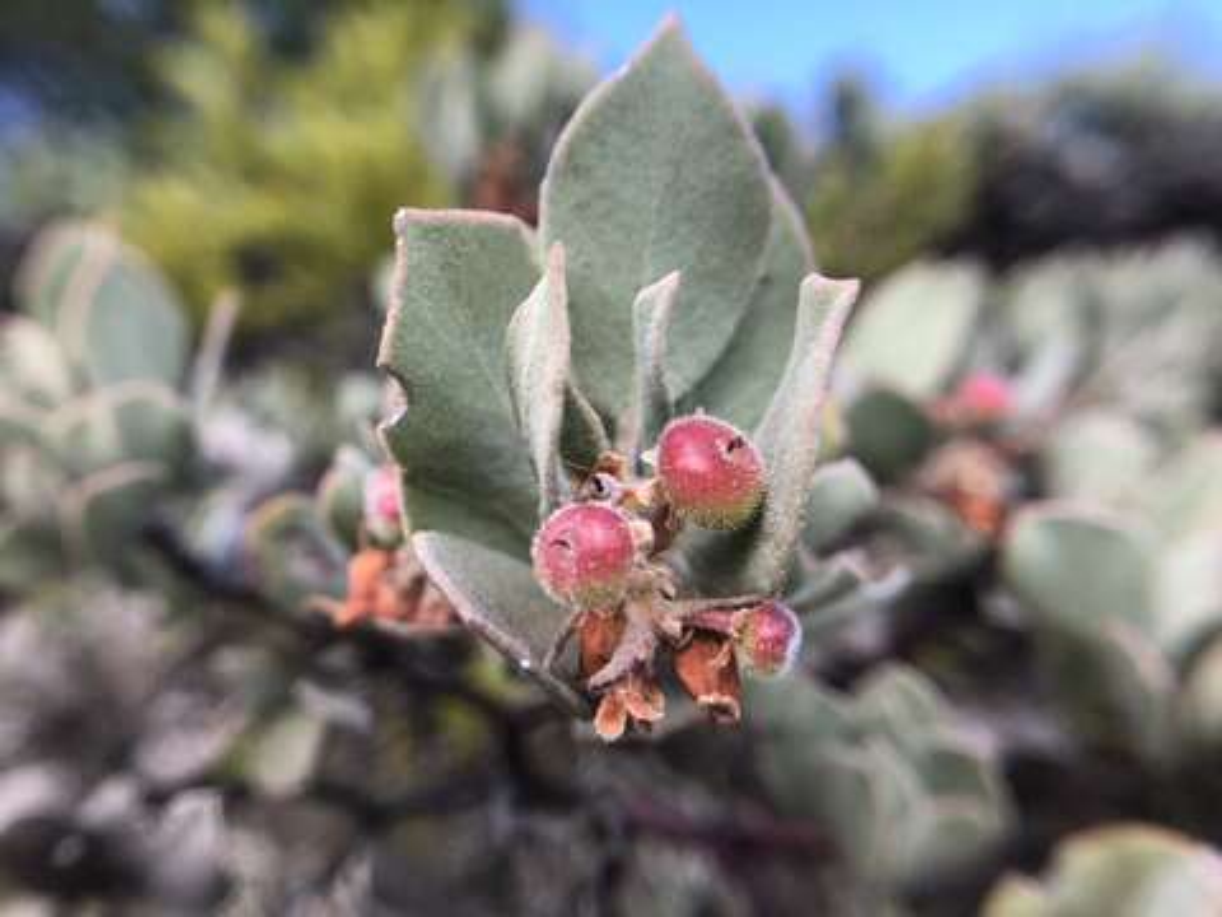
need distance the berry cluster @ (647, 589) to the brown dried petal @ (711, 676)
0.7 centimetres
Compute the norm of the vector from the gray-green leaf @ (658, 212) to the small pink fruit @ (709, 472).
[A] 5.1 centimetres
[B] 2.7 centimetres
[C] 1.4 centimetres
[B] 2.7 centimetres
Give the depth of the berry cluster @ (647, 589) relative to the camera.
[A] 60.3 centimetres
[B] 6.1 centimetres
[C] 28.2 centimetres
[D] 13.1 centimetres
[D] 13.1 centimetres
